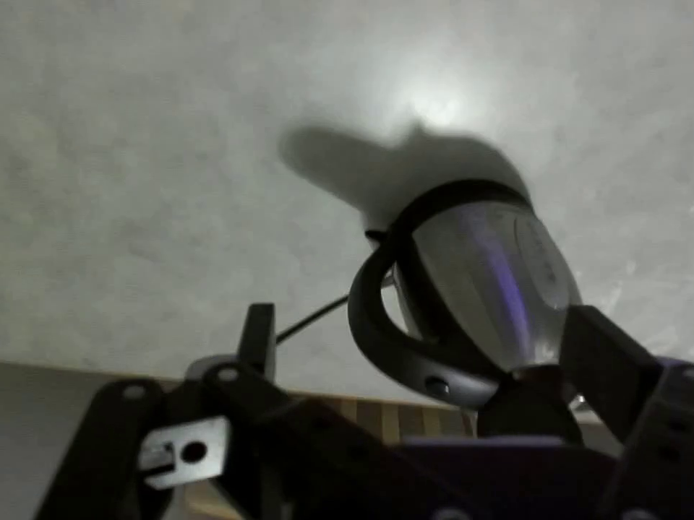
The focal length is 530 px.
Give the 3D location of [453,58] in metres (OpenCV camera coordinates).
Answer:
(0.094, -0.180, 0.478)

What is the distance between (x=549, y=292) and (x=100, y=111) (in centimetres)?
43.2

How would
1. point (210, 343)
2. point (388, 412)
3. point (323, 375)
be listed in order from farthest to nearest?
point (388, 412) → point (323, 375) → point (210, 343)

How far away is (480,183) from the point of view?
0.55 m

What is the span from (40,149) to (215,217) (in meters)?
0.18

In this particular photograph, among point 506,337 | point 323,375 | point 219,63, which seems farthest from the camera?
point 323,375

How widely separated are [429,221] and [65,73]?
36.3cm

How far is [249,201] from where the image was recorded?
21.88 inches

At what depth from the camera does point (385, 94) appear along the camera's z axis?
0.49m

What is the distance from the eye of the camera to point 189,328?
26.12 inches

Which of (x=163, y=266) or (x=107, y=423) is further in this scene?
(x=163, y=266)

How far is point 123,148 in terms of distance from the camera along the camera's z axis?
516 mm

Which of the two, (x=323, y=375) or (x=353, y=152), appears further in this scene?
(x=323, y=375)

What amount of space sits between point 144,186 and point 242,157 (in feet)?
0.36

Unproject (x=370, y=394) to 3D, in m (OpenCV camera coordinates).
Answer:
(0.033, 0.192, 0.756)

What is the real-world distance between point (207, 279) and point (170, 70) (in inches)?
9.51

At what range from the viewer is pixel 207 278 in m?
0.61

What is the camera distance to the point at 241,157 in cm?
52.6

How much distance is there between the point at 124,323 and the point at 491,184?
466 millimetres

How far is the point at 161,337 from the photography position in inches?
26.40

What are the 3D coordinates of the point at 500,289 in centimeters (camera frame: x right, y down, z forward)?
(12.4, 2.4, 43.4)

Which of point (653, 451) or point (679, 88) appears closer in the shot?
point (653, 451)

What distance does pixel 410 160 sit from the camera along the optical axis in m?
0.54
